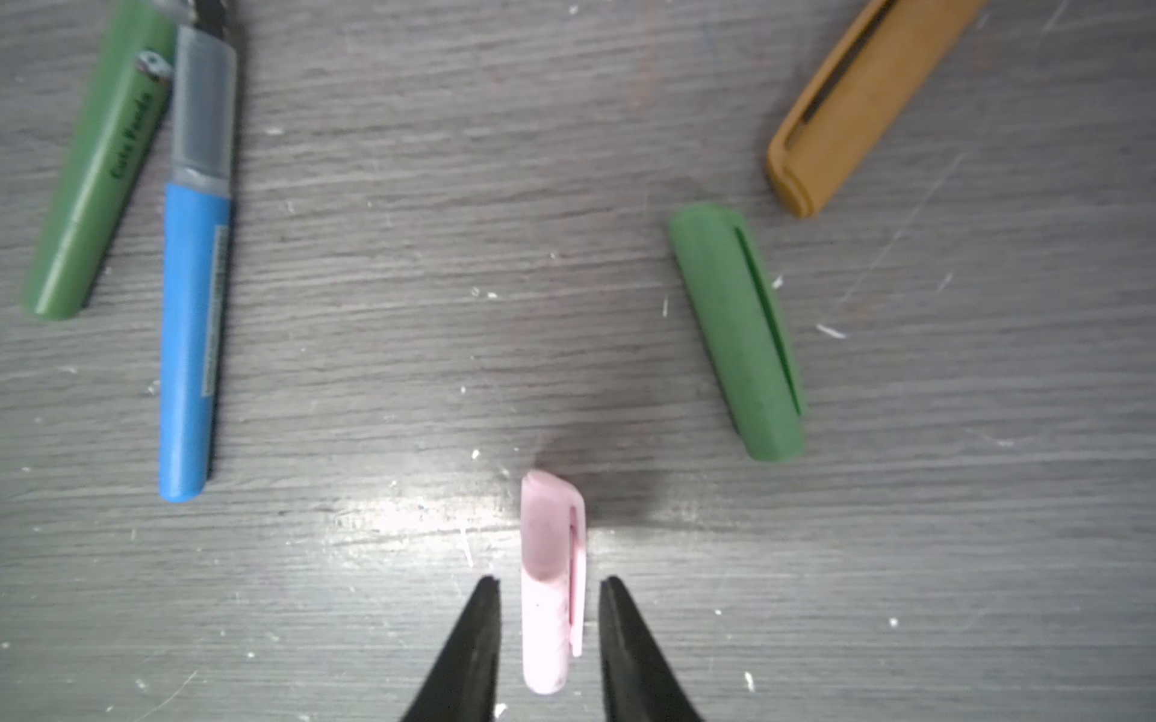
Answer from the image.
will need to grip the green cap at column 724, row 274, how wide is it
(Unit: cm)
1.9cm

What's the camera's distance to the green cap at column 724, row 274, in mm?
88mm

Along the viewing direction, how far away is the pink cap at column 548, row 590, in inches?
3.8in

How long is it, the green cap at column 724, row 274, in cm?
5.7cm

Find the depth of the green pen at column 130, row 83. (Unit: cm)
9.4cm

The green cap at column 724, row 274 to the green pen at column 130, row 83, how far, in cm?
14.3cm

